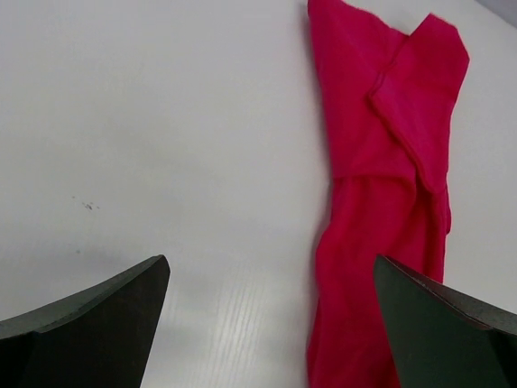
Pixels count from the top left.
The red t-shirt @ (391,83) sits 0.28m from the gripper's fingertips.
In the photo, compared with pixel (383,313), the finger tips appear higher.
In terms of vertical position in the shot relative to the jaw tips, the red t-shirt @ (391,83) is further up.
